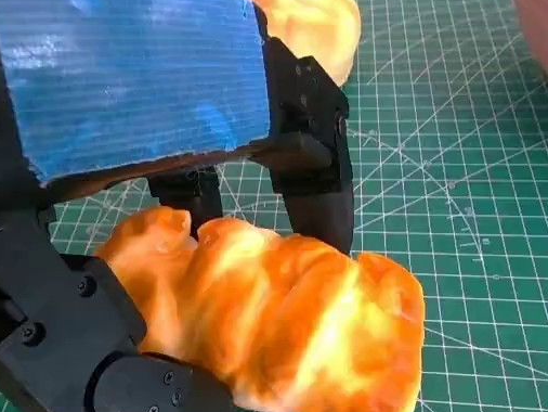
(1) I want the one farther from the camera, the spot at (x=382, y=132) or the bread at (x=294, y=329).
Solution: The spot at (x=382, y=132).
(2) Between the spot at (x=465, y=125) and the spot at (x=119, y=138), which is nearer the lens?
Solution: The spot at (x=119, y=138).
(3) The bread at (x=294, y=329) to the round bun at (x=308, y=16), how far? No need to be exact.
Solution: Approx. 0.16 metres.
